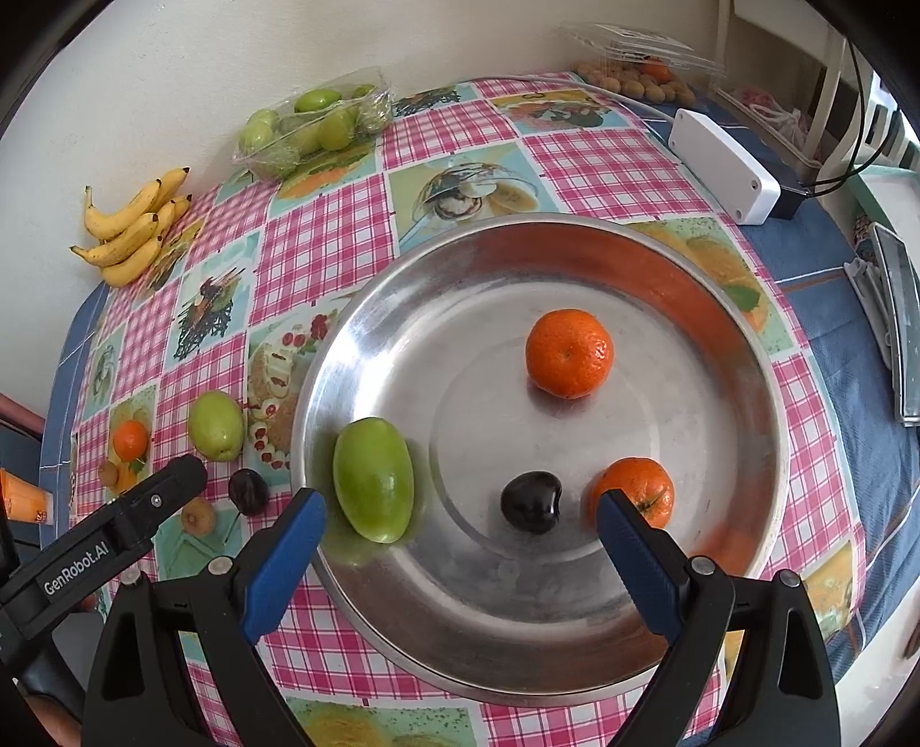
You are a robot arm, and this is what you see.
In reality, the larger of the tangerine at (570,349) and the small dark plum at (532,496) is the tangerine.
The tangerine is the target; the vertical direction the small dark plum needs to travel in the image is up.
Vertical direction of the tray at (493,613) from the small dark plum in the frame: down
